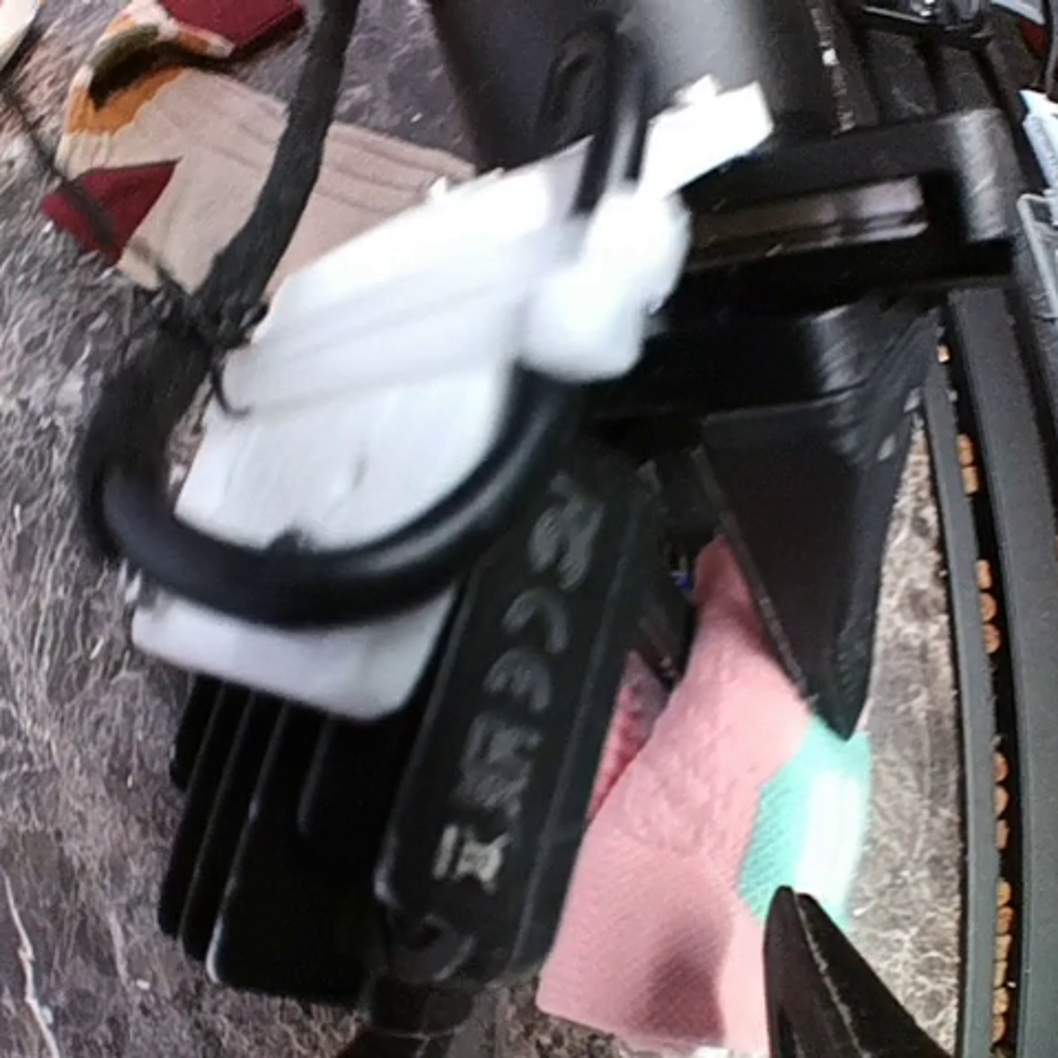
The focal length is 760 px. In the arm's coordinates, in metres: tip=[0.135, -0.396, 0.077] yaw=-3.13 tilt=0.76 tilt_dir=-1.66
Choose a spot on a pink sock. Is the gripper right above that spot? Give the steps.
Pink sock: at (671, 871)
Where the gripper would land: (619, 901)
Error right in the image: about 0.008 m
Error up in the image: about 0.005 m
Image right, in the arm's axes = (cos(yaw), sin(yaw)) = (cos(-3.13), sin(-3.13)) = (-1.000, -0.012)
Image up, in the arm's axes = (-sin(yaw), cos(yaw)) = (0.012, -1.000)
Move = error right * image right + error up * image up = 0.008 * (-1.000, -0.012) + 0.005 * (0.012, -1.000) = (-0.008, -0.005) m
Goal = tip + move = (0.135, -0.396) + (-0.008, -0.005) = (0.127, -0.401) m
Length of the move = sqrt((-0.008)^2 + (-0.005)^2) = 0.009 m
Lined up (within 0.02 m)? 0.009 < 0.02, so yes
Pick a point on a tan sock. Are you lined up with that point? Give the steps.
Tan sock: at (397, 186)
Where the gripper would land: (619, 901)
Error right in the image: about -0.060 m
Error up in the image: about 0.181 m
Image right, in the arm's axes = (cos(yaw), sin(yaw)) = (cos(-3.13), sin(-3.13)) = (-1.000, -0.012)
Image up, in the arm's axes = (-sin(yaw), cos(yaw)) = (0.012, -1.000)
Move = error right * image right + error up * image up = -0.060 * (-1.000, -0.012) + 0.181 * (0.012, -1.000) = (0.062, -0.180) m
Goal = tip + move = (0.135, -0.396) + (0.062, -0.180) = (0.197, -0.576) m
Length of the move = sqrt(0.062^2 + (-0.180)^2) = 0.190 m
Lined up (within 0.02 m)? 0.190 >= 0.02, so no
